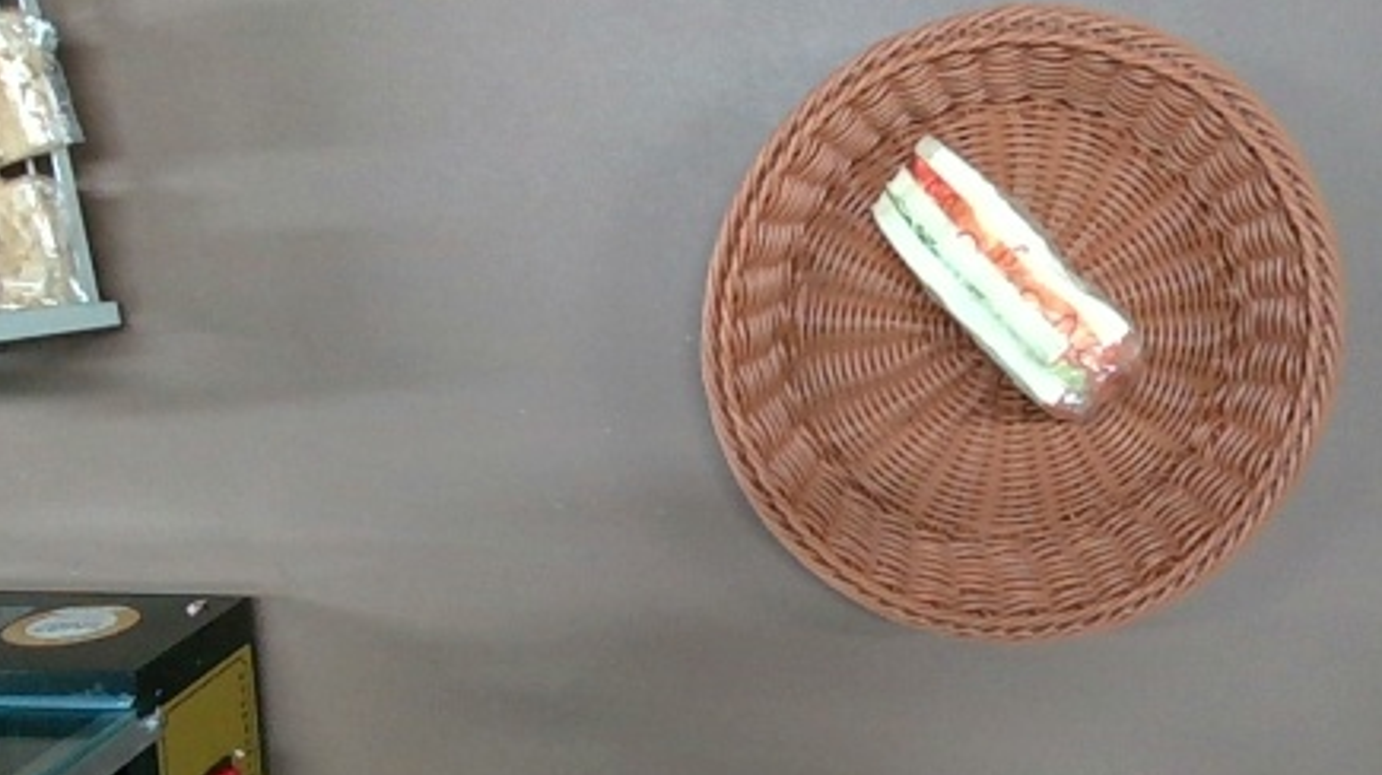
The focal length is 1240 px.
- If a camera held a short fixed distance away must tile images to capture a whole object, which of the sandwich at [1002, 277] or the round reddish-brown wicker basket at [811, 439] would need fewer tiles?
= the sandwich
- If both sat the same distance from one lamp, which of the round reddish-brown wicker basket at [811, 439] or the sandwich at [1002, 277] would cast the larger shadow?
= the round reddish-brown wicker basket
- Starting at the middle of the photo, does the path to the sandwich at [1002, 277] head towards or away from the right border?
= towards
